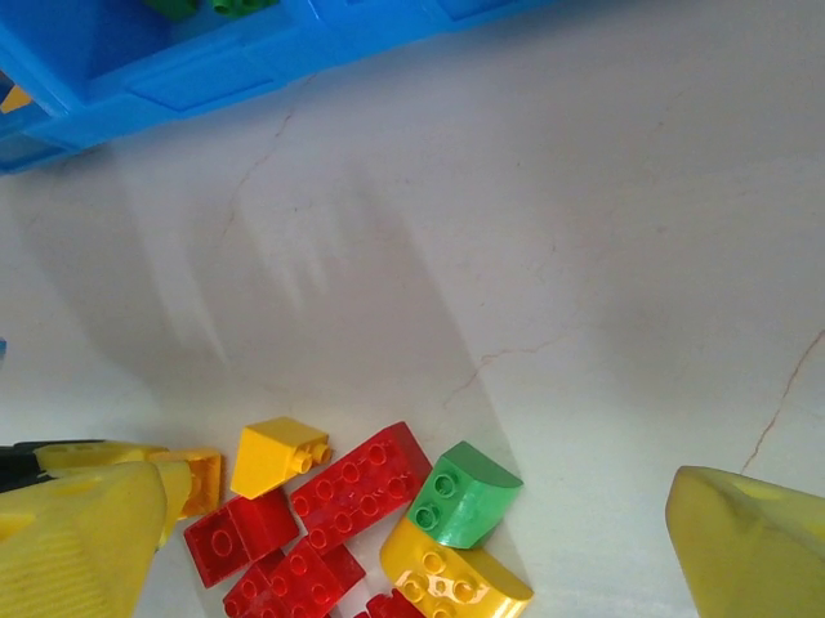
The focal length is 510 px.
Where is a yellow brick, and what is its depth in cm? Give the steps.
Position in the image: (279, 449)
Edge pixels: (235, 469), (319, 430)
Size in the image = sqrt((319 - 235)^2 + (469 - 430)^2) = 93 px
Physical size ≈ 4.2 cm
Depth = focal length * physical size / size in the image = 510 * 4.2 / 93 = 23.0 cm
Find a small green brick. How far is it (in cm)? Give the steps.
Position in the image: (468, 492)
Edge pixels: (434, 540), (490, 460)
Size in the image = sqrt((490 - 434)^2 + (540 - 460)^2) = 98 px
Physical size ≈ 3.9 cm
Depth = focal length * physical size / size in the image = 510 * 3.9 / 98 = 20.3 cm
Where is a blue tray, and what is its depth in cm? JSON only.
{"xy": [110, 70], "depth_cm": 26.4}
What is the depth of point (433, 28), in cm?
20.5
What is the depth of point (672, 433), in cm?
19.1
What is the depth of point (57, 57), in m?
0.239
